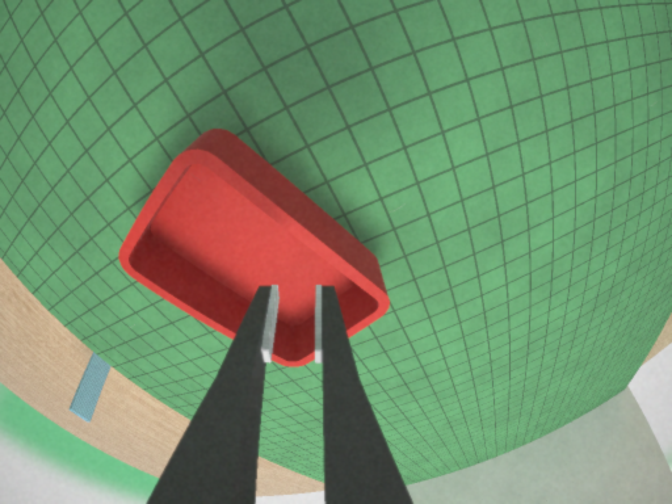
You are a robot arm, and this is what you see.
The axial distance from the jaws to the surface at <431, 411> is three inches.
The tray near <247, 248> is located three inches from the end effector's fingertips.
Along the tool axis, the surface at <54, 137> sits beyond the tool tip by two inches.
